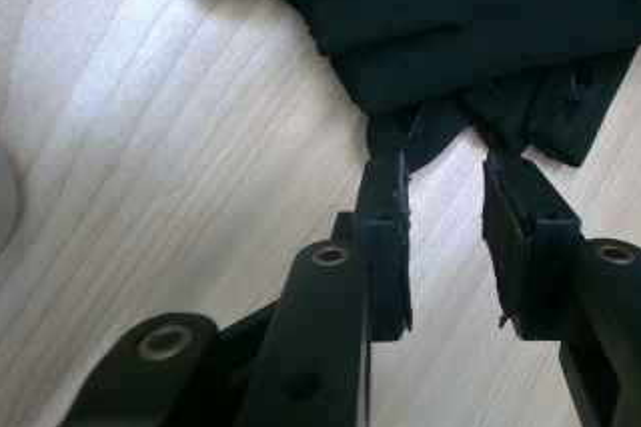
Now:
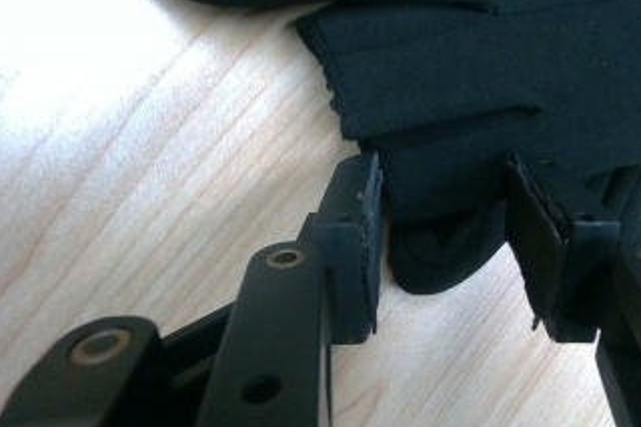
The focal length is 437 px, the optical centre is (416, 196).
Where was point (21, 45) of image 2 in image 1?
[100, 20]
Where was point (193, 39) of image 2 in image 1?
[209, 11]
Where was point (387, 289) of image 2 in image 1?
hidden
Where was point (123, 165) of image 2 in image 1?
[172, 96]
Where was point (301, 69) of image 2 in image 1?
[288, 23]
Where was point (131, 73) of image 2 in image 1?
[171, 34]
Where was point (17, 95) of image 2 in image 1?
[100, 53]
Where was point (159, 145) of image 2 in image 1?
[195, 81]
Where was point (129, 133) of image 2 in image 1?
[174, 74]
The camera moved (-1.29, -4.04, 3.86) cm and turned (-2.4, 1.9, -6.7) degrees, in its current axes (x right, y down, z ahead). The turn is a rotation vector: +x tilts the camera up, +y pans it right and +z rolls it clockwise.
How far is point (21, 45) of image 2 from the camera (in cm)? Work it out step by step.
In image 1: (100, 20)
Lens distortion: small
With the camera's turn undone = (100, 20) rotated by (2.4, -1.9, 6.7) degrees = (96, -45)
Disparity in y = -45 − 45 = -90 px
Pixels from centre = -45 − 196 = -241 px
Depth = (focal length × move down − pixels from centre × move ahead) / disparity = (437 × (-4.04) − (-241) × 3.86) / (-90) = (-1765.48 − (-930.26)) / (-90) = -835.22 / (-90) = 9.3 cm
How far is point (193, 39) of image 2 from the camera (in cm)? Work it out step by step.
In image 1: (209, 11)
Lens distortion: small
With the camera's turn undone = (209, 11) rotated by (2.4, -1.9, 6.7) degrees = (212, -39)
Disparity in y = -39 − 39 = -78 px
Pixels from centre = -39 − 196 = -235 px
Depth = (focal length × move down − pixels from centre × move ahead) / disparity = (437 × (-4.04) − (-235) × 3.86) / (-78) = (-1765.48 − (-907.1)) / (-78) = -858.38 / (-78) = 11.0 cm
